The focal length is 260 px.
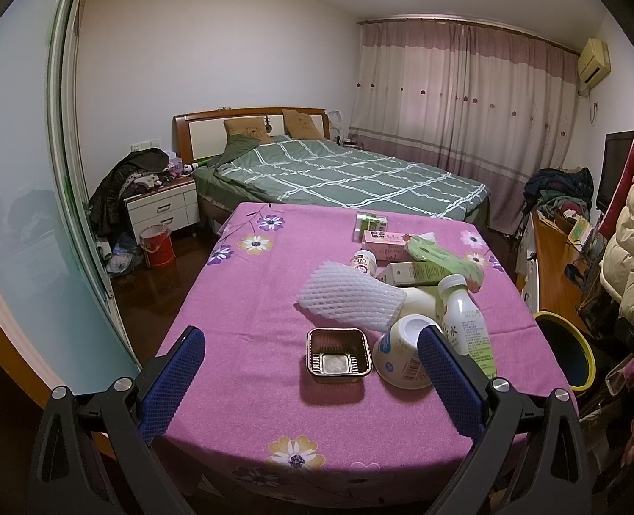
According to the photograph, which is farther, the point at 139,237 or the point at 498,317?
the point at 139,237

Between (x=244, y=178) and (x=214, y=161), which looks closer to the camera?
(x=244, y=178)

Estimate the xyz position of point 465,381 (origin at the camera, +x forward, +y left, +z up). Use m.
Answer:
(0.071, -0.051, -0.042)

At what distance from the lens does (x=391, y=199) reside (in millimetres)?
1348

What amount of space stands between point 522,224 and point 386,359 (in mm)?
3007

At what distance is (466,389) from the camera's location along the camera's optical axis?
0.223ft

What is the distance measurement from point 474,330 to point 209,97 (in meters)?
2.577

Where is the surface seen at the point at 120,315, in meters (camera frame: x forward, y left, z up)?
(1.195, 1.163, -0.346)

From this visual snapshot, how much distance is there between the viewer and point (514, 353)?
0.293 metres

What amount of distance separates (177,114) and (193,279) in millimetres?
1474

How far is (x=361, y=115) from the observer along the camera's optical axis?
3.291 meters

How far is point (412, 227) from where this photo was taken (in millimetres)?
606

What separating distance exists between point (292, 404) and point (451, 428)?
0.181 m

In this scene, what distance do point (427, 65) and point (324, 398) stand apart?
3621mm

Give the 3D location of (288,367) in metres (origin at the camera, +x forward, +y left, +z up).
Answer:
(0.285, 0.033, -0.130)

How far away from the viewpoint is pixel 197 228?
6.746 ft

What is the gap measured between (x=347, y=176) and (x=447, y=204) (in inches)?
28.51

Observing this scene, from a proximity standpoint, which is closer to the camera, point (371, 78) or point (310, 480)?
point (310, 480)

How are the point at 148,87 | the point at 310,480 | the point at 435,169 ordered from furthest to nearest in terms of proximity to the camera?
the point at 435,169
the point at 148,87
the point at 310,480

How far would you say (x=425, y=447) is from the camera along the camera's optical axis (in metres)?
0.197

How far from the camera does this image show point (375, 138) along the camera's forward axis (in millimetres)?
3290

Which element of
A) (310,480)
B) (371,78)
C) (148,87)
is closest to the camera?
(310,480)

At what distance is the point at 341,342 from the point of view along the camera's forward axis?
0.313m
